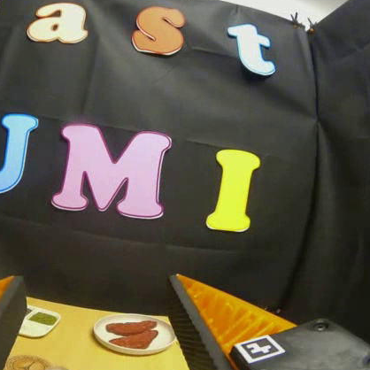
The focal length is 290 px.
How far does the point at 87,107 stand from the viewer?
867mm

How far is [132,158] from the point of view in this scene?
88.6 cm

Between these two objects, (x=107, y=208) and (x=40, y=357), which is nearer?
(x=40, y=357)

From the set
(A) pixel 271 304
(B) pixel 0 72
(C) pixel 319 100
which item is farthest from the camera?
(C) pixel 319 100

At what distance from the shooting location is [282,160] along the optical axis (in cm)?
101.1

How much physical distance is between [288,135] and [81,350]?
0.990 m

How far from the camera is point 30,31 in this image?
32.74 inches

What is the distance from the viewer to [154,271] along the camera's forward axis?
34.60 inches

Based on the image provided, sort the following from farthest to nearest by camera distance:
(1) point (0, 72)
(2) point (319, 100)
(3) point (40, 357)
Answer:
(2) point (319, 100)
(1) point (0, 72)
(3) point (40, 357)

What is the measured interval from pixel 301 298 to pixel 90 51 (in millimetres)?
1266

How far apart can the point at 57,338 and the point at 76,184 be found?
0.525m

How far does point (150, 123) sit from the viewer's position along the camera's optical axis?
0.910 m

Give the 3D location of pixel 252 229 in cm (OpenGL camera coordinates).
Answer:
(23.6, -17.3, -96.2)

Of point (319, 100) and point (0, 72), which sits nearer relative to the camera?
point (0, 72)

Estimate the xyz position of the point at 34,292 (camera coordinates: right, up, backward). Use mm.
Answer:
(-458, -417, -789)

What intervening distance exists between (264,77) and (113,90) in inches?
22.88

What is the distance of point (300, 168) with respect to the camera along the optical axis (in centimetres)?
102.8

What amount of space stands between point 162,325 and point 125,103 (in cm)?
76.6

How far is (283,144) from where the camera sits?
1.018 metres

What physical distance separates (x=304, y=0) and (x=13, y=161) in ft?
5.561

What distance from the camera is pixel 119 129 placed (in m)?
0.885

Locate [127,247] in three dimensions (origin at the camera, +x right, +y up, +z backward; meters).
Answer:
(-0.170, -0.222, -0.864)

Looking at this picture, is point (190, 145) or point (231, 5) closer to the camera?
point (190, 145)
